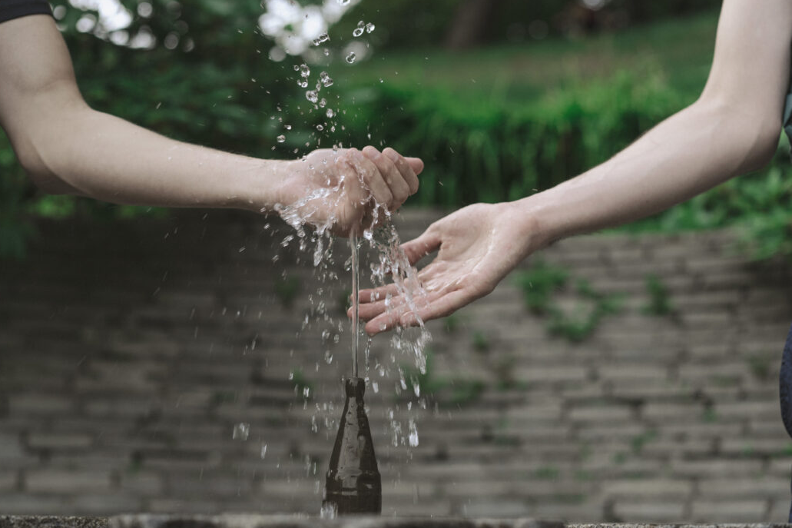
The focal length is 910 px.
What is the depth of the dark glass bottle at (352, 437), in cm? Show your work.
Opposite edges: (352, 377), (351, 514)
Physical size ≈ 20.3 cm
Size in pixels = √((352 - 351)² + (514 - 377)²) = 137 px
Distance = focal length · physical size / size in pixels = 910 · 20.3 / 137 = 134.8 cm
